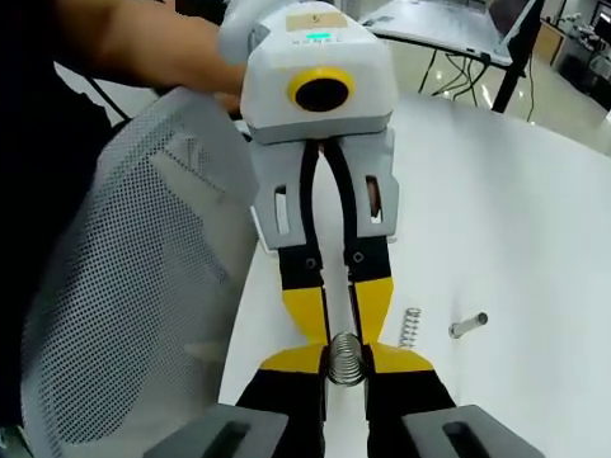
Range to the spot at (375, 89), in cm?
About 9.8 cm from the camera.
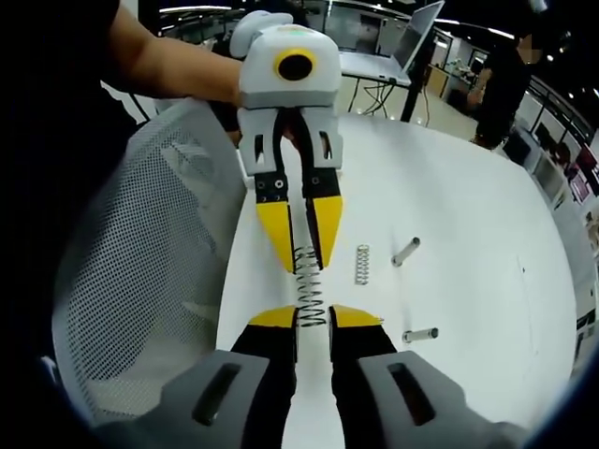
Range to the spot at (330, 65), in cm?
About 10.6 cm from the camera.
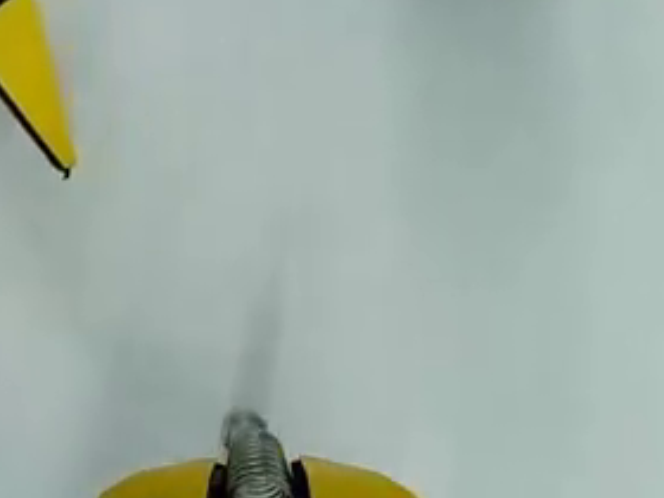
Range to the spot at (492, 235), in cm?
About 22.6 cm from the camera.
